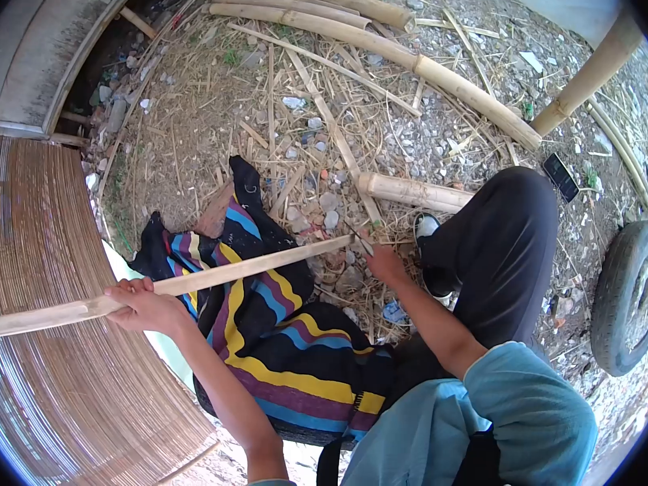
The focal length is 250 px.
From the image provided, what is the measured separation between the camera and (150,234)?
3.073 ft

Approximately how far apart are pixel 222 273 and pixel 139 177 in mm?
1038

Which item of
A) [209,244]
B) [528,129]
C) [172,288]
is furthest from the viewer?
[209,244]

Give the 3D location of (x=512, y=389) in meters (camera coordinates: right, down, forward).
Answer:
(0.194, 0.152, 0.165)

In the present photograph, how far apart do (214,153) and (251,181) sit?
0.261 metres

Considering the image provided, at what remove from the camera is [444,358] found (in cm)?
32.4

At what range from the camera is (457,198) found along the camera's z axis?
0.586 metres

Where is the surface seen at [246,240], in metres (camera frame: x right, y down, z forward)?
(-0.249, -0.008, 0.770)

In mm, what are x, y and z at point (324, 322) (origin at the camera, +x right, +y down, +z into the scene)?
(1, 208, 633)

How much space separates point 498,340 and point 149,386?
140.0 cm

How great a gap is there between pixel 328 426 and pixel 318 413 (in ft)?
0.131

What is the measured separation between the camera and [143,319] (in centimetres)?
23.8

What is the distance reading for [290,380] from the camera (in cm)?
39.1

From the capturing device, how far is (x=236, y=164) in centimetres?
81.1

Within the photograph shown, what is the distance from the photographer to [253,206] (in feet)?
2.492

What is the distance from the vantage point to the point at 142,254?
35.83 inches

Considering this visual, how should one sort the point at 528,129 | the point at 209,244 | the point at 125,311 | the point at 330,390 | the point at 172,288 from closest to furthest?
the point at 125,311, the point at 172,288, the point at 330,390, the point at 528,129, the point at 209,244

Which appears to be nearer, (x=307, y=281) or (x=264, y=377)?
(x=264, y=377)

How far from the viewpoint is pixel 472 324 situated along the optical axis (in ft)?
1.053

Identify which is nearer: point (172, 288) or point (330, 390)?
point (172, 288)

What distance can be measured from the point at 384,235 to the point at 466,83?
55.6cm

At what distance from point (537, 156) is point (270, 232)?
950 millimetres

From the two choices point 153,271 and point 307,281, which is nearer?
point 307,281
